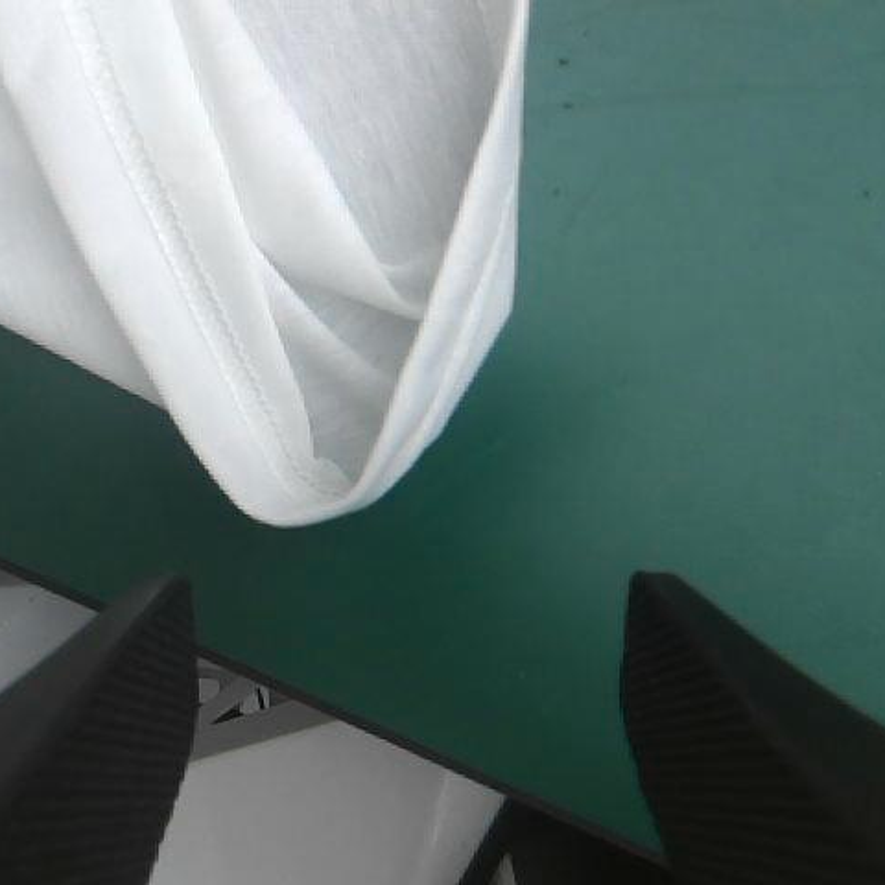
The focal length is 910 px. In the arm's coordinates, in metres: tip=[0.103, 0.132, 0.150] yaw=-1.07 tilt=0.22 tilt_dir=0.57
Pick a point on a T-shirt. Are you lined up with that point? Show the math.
T-shirt: pixel (342, 353)
Spot straight below the gripper: (404, 496)
Error right in the image ≈ -0.013 m
Error up in the image ≈ 0.032 m
Image right, in the arm's axes = (cos(yaw), sin(yaw)) = (cos(-1.07), sin(-1.07)) = (0.480, -0.877)
Image up, in the arm's axes = (-sin(yaw), cos(yaw)) = (0.877, 0.480)
Move = error right × image right + error up × image up = -0.013 × (0.480, -0.877) + 0.032 × (0.877, 0.480) = (0.022, 0.027) m
New position = tip + move = (0.103, 0.132) + (0.022, 0.027) = (0.125, 0.159) m
Length of the move = √(0.022² + 0.027²) = 0.035 m
Lined up (within 0.02 m)? 0.035 ≥ 0.02, so no
